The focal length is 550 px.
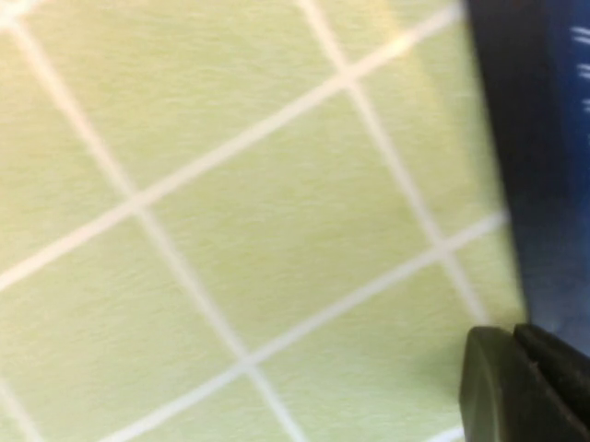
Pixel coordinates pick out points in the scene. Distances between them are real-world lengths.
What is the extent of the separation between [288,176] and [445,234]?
0.127ft

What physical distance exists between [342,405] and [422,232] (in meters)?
0.047

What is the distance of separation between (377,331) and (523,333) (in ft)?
0.120

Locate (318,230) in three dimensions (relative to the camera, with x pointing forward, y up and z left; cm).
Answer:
(12.8, -0.1, -0.6)

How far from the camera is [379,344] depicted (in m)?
0.134

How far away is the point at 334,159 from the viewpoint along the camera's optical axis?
12.5cm

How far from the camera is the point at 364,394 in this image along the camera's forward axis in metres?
0.137

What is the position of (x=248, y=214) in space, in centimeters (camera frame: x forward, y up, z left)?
(12.8, 0.3, 1.0)

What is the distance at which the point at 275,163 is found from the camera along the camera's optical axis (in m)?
0.125

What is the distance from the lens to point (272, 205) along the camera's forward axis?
0.417 ft

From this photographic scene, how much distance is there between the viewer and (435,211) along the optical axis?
12.7 cm

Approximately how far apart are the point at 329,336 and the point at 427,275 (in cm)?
2.7

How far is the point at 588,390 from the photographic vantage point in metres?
0.085

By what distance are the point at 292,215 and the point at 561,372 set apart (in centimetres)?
6.3

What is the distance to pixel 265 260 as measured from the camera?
13.0cm

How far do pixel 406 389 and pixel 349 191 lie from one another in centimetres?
5.1

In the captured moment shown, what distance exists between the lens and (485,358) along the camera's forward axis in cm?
9.7

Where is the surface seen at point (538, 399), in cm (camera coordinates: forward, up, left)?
(8.2, -2.5, -3.6)
